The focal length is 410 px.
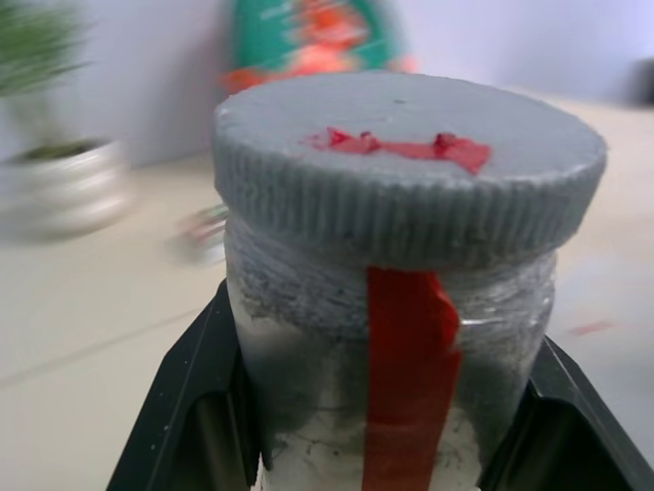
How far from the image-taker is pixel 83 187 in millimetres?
383

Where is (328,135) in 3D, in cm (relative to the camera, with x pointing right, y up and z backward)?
(0.0, 1.5, -5.7)

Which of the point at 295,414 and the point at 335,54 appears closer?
the point at 295,414

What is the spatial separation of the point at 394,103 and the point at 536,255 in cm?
3.1

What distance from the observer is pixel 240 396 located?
61 mm

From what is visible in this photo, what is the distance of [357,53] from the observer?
0.498m

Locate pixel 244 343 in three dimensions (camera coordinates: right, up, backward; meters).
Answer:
(-0.012, -0.015, -0.061)

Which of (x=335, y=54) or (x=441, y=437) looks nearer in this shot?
(x=441, y=437)

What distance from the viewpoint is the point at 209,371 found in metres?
0.060

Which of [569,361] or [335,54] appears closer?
[569,361]

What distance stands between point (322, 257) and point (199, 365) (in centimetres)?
2.7

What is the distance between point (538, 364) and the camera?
0.209 ft

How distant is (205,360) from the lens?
62 mm

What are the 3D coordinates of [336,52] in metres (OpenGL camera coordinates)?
(0.013, 0.233, -0.489)

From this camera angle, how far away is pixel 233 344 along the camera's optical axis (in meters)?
0.065

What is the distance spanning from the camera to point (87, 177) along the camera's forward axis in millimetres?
381

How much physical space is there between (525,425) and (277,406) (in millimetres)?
38

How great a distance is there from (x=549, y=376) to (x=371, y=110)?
0.162 ft

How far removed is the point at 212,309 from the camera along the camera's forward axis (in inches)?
2.84

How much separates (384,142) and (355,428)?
1.60 inches
